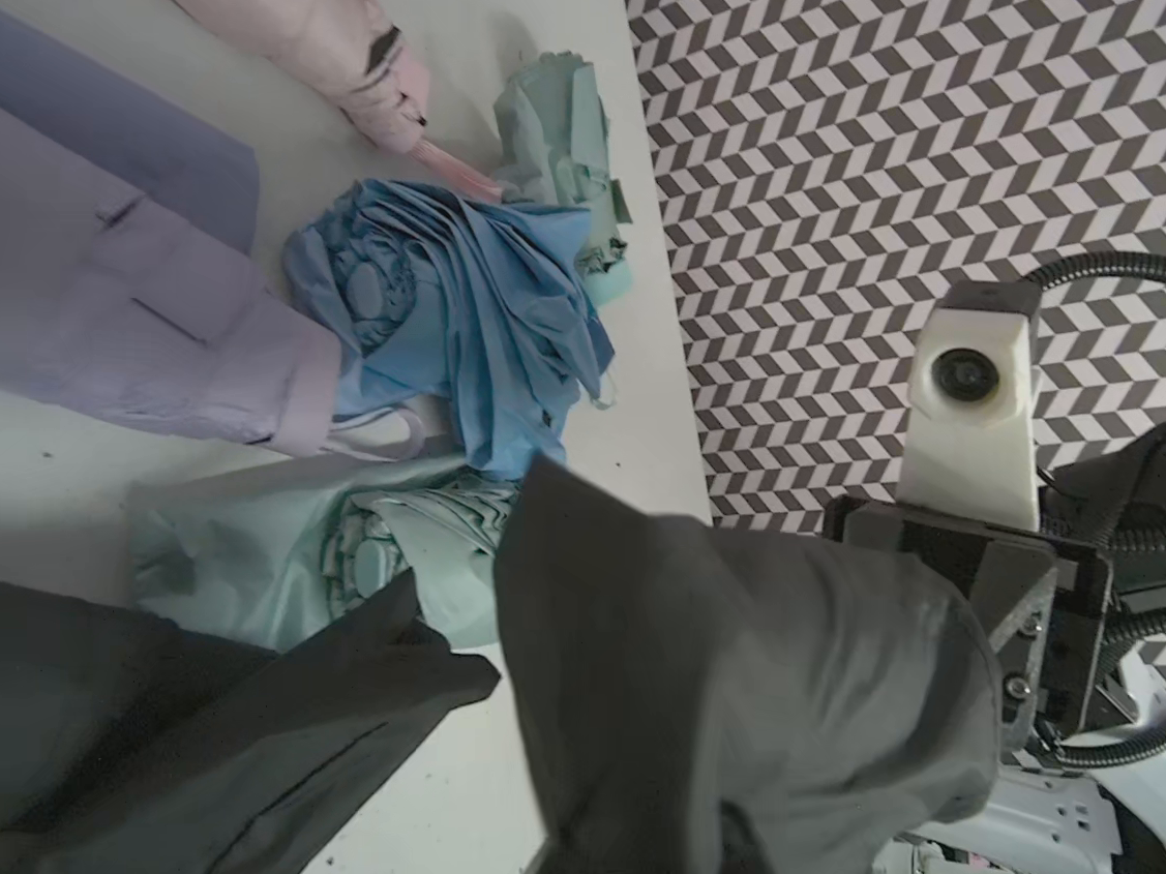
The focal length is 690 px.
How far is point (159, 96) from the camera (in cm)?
26.5
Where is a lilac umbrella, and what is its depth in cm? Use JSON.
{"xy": [25, 294], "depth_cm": 18.7}
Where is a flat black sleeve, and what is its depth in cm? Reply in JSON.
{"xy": [232, 789], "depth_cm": 19.5}
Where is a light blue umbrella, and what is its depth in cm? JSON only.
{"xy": [478, 304], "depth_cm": 32.7}
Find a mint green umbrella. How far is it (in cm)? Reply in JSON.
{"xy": [563, 133], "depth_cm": 46.8}
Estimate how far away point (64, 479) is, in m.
0.226
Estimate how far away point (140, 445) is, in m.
0.247
